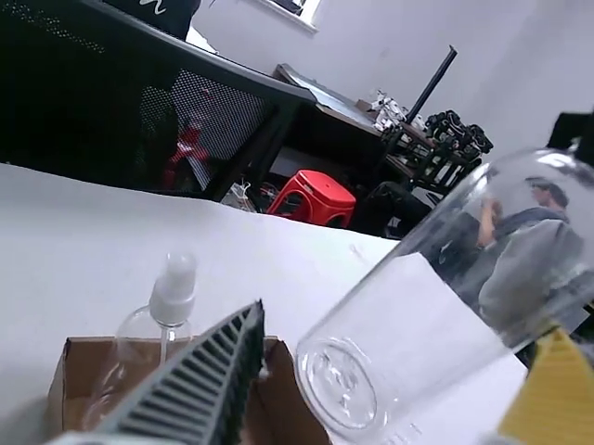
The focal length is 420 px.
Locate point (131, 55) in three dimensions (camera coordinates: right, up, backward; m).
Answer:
(-0.179, 0.180, -0.451)

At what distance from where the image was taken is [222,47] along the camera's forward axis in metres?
2.413

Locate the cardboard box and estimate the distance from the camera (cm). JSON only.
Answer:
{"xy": [72, 375], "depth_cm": 26.0}

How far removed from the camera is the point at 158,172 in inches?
24.69

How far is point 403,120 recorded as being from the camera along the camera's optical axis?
2350mm

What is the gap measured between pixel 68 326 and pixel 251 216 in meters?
0.324

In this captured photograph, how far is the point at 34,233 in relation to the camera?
38.3 cm

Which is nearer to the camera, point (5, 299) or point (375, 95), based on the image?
point (5, 299)

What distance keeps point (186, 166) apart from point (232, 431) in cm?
60.3

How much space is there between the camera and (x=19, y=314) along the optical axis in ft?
1.014

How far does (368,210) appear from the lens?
200.5 cm

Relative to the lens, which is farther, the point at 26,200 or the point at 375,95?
the point at 375,95

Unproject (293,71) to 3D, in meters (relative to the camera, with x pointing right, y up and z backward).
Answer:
(-0.030, 0.941, -2.605)

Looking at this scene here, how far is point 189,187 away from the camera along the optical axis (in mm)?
705

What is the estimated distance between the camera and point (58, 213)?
1.377 feet

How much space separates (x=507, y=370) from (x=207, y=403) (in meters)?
0.623

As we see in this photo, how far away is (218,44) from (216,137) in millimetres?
2005

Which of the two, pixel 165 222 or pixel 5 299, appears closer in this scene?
pixel 5 299
